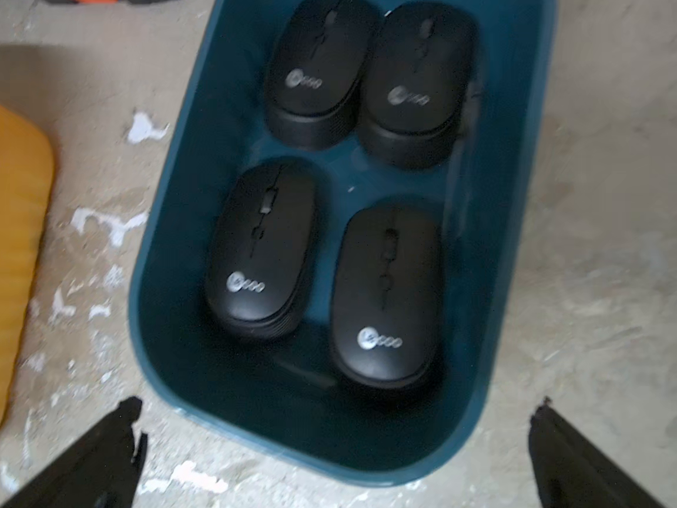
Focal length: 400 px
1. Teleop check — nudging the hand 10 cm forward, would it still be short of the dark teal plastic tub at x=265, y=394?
no
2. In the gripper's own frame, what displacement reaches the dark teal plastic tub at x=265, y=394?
The hand-frame displacement from the fingertips to the dark teal plastic tub at x=265, y=394 is 3.2 cm left, 8.4 cm down and 7.9 cm forward.
